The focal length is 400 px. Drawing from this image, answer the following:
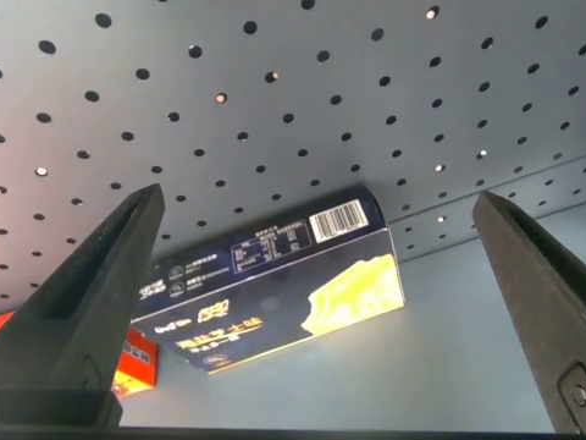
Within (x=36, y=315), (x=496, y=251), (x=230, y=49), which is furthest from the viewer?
(x=230, y=49)

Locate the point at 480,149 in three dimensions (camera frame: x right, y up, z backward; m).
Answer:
(0.112, 0.042, -0.243)

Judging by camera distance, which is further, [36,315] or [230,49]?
[230,49]

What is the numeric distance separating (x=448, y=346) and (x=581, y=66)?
0.595 feet

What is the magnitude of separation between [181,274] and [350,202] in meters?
0.110

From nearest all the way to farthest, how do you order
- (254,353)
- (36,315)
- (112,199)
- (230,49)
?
1. (36,315)
2. (230,49)
3. (112,199)
4. (254,353)

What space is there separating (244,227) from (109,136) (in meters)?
0.096

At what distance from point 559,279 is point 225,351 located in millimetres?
237

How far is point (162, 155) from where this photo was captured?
0.684 feet

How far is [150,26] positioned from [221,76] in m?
0.035

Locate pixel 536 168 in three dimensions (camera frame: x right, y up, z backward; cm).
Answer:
(15.8, 3.4, -26.3)

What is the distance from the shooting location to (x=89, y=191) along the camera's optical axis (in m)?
0.215

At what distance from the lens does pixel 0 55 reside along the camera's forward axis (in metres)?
0.156

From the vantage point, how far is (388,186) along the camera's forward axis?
0.835ft

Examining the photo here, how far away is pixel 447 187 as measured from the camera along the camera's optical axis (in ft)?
0.866

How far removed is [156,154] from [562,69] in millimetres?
214

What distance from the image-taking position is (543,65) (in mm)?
207

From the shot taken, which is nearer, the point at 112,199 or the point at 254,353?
the point at 112,199

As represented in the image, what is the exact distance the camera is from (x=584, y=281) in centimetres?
8.9

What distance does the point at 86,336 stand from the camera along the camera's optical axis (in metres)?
0.078

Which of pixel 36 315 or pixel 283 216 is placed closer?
pixel 36 315

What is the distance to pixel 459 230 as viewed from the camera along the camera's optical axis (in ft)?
0.989

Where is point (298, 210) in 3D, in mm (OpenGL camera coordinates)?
(4, 6, -250)
